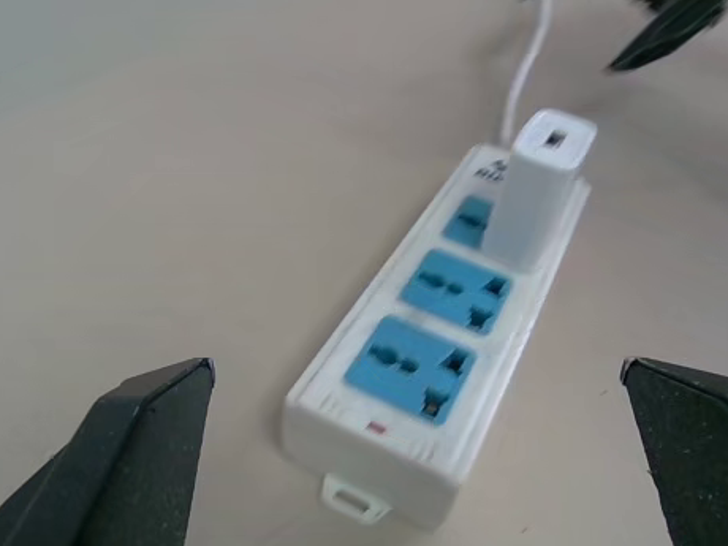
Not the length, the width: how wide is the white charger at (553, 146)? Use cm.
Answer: My estimate is 2.4 centimeters.
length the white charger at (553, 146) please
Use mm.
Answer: Around 58 millimeters long.
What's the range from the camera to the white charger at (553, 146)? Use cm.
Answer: Close to 21.4 centimeters.
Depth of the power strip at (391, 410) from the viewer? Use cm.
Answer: Roughly 19.3 centimeters.
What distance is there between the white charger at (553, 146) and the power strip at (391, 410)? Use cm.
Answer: I'd say 10.7 centimeters.
